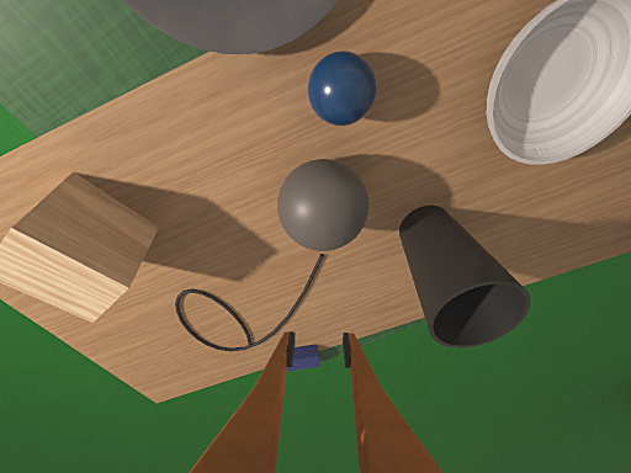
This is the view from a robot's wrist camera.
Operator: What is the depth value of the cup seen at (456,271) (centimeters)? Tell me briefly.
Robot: I'd say 22.0 cm.
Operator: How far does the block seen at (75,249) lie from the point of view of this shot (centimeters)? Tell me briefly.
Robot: The depth is 21.3 cm.
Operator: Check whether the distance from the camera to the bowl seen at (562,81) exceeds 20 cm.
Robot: Yes.
